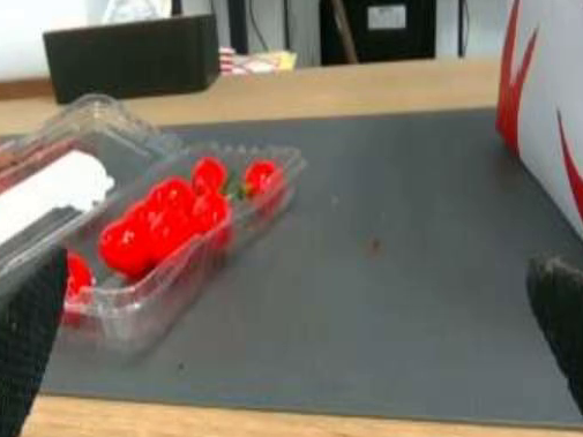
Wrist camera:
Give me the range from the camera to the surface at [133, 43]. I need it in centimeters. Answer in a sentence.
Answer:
The depth of the surface at [133, 43] is 77.5cm.
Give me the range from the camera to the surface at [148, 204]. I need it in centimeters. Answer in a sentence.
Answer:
The depth of the surface at [148, 204] is 37.7cm.
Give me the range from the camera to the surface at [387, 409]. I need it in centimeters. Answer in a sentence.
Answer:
The depth of the surface at [387, 409] is 23.2cm.
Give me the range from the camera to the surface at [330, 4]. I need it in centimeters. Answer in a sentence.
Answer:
The depth of the surface at [330, 4] is 274.4cm.
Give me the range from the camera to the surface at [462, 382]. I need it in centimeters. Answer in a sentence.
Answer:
The depth of the surface at [462, 382] is 24.2cm.
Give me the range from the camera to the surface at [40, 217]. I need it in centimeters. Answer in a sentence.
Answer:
The depth of the surface at [40, 217] is 36.8cm.
